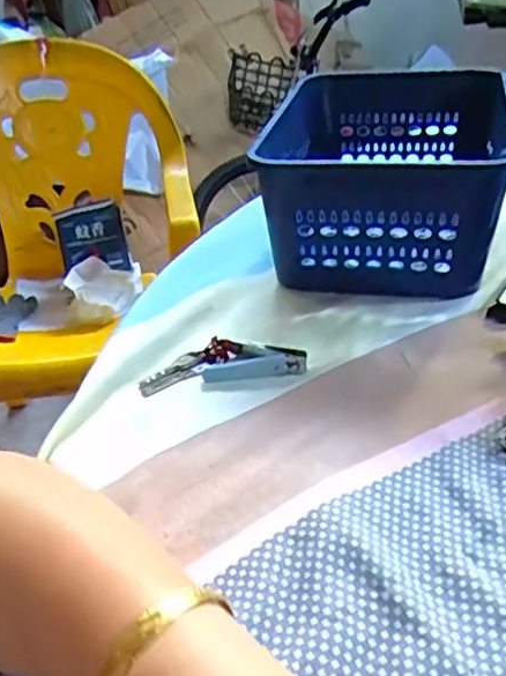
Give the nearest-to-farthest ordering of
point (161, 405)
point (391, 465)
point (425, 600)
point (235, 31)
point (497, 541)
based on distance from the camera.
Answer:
point (425, 600) → point (497, 541) → point (391, 465) → point (161, 405) → point (235, 31)

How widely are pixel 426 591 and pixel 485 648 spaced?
0.032 meters

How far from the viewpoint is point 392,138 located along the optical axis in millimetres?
662

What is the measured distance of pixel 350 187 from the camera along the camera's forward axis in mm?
447

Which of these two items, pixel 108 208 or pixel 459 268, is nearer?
pixel 459 268

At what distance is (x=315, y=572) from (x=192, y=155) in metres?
2.056

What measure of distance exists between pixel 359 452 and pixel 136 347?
173mm

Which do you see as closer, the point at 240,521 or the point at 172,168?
the point at 240,521

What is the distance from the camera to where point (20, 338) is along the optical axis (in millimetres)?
1347

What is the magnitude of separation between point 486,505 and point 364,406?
9.0 centimetres

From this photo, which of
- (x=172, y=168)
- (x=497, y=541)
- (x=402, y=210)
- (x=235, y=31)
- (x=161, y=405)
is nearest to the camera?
(x=497, y=541)

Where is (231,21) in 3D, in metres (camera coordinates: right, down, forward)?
(-0.077, -1.113, 2.483)

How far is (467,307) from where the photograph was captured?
0.468 meters

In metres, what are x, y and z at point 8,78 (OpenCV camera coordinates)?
(-0.505, -0.534, 1.428)

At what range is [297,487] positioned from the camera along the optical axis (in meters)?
0.330

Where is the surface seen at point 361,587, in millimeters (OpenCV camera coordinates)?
(46, 107, 281)

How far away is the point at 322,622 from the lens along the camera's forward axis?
10.47 inches

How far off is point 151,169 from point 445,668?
2129 millimetres

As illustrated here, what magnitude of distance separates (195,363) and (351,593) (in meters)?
0.195

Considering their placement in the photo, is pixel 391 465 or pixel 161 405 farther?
pixel 161 405

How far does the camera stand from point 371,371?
41.4cm

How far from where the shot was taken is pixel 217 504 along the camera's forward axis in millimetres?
327

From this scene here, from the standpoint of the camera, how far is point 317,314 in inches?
18.59
